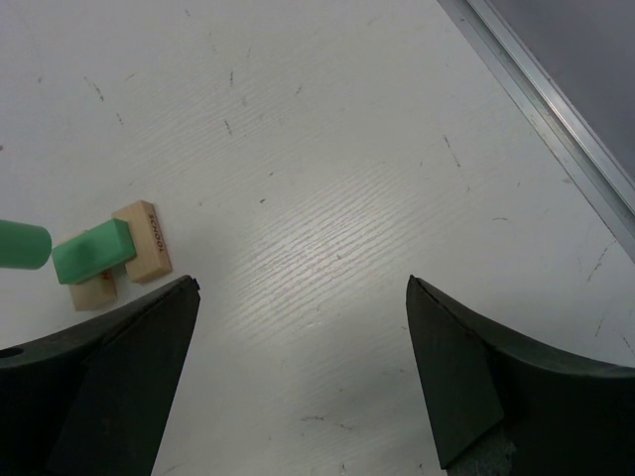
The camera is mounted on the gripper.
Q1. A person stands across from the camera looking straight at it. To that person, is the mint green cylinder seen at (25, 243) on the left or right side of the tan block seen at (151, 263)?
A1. Right

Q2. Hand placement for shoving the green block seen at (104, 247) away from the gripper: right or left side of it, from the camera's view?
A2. Right

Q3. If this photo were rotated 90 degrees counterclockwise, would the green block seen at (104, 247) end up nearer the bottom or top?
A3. Bottom

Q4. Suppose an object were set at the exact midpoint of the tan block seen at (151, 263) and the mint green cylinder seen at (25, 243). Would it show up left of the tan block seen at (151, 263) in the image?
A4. Yes

